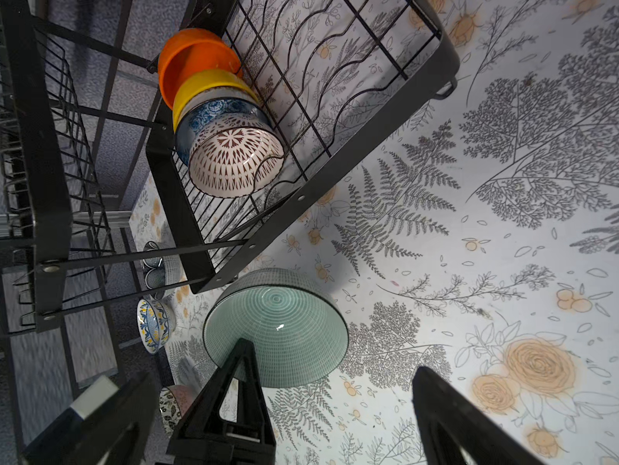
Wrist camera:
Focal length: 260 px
Question: sideways move needed to align with the blue-and-white floral bowl at (x=218, y=107)? In m, please.
Answer: 0.069 to the left

Question: the move, not forward, that aims the claw at the dish rack at (x=58, y=241)? In m, please.
Answer: 0.145 to the left and 0.010 up

Question: Looking down the gripper's axis, how far ahead of the tips is the dish rack at (x=58, y=241)? In m, please. Digits only.
Answer: 0.083

Question: left/right distance from the fingertips to the pale green gridded bowl at (x=275, y=309)
In m, please.
Answer: 0.008 to the left

Question: what's the forward distance to the pale green gridded bowl at (x=275, y=309) from the fingertips along the gripper's pointing direction
In m, please. Digits only.
Answer: 0.130

